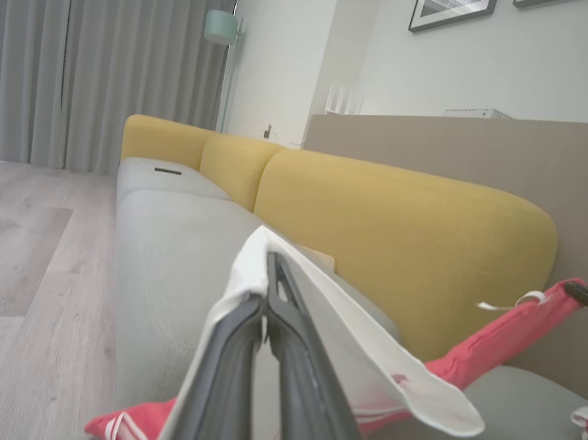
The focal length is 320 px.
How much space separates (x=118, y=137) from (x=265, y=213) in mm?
2457

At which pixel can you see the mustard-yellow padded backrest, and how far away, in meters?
(397, 233), 0.831 meters

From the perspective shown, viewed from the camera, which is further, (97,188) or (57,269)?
(97,188)

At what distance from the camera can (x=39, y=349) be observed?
2.449 feet

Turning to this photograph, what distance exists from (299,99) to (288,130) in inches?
7.70

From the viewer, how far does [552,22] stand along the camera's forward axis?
1123mm

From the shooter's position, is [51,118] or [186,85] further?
[186,85]

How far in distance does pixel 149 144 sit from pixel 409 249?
231.4 centimetres

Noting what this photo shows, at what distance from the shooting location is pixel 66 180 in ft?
8.202

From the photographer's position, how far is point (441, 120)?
3.687 feet

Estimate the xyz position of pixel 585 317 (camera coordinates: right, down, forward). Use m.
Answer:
(0.664, 0.224, 0.743)

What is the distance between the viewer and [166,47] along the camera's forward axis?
3.083m

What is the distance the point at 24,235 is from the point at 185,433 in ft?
5.898

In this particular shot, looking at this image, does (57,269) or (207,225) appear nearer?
(207,225)

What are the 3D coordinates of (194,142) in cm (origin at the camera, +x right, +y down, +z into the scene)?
(-82.9, -64.6, 257.1)

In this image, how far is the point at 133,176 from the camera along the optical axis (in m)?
1.612

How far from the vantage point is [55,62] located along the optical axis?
8.646 feet

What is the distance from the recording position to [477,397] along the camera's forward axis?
46.9cm
